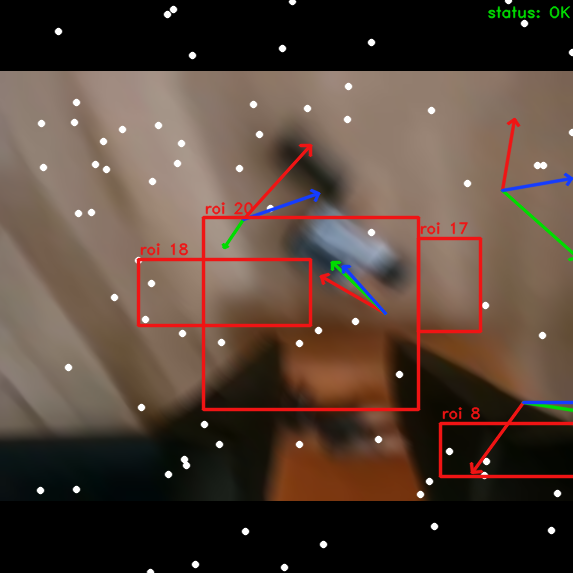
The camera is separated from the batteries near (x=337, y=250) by 7.3 inches.
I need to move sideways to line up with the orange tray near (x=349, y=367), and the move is 0.4 inches to the right.
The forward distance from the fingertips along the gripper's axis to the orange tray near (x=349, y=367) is 2.9 inches.
